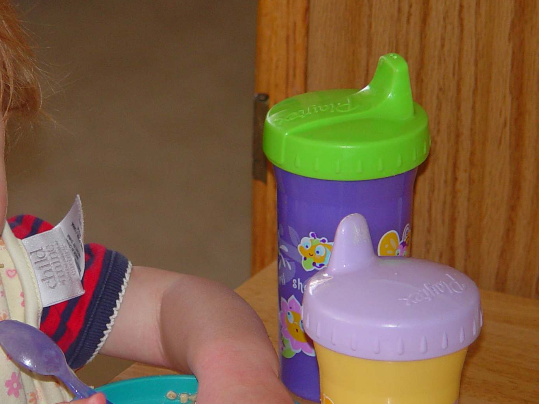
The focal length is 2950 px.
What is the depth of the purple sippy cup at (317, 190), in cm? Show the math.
Opposite edges: (291, 96), (315, 400)
Physical span ≈ 14.3 cm
Span in the image = sqrt((315 - 291)^2 + (400 - 96)^2) = 305 px
Depth = focal length * physical span / span in the image = 2950 * 14.3 / 305 = 138.3 cm
